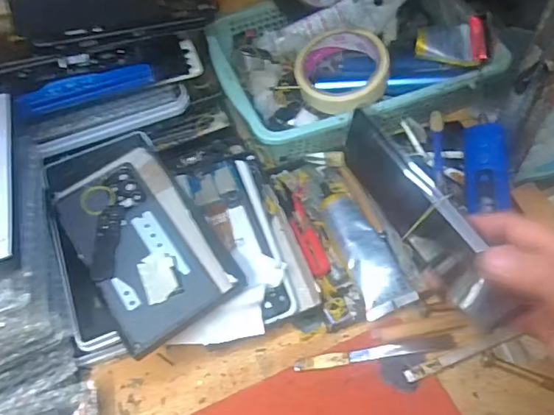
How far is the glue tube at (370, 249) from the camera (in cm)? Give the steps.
Edge pixels: (332, 193), (389, 313)
Physical size parallel to the image plane ≈ 11.7 cm
Apparent size = √((389 − 332)² + (313 − 193)²) = 133 px
Focal length ≈ 510 px
Distance from the camera = focal length × physical size / apparent size = 510 × 11.7 / 133 = 44.9 cm
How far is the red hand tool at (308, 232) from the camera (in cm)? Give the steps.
Edge pixels: (291, 195), (326, 274)
Physical size parallel to the image plane ≈ 8.0 cm
Apparent size = √((326 − 291)² + (274 − 195)²) = 86 px
Distance from the camera = focal length × physical size / apparent size = 510 × 8.0 / 86 = 47.4 cm
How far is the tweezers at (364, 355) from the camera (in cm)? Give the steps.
Edge pixels: (294, 365), (453, 340)
Physical size parallel to the image plane ≈ 13.1 cm
Apparent size = √((453 − 294)² + (365 − 340)²) = 161 px
Distance from the camera = focal length × physical size / apparent size = 510 × 13.1 / 161 = 41.5 cm
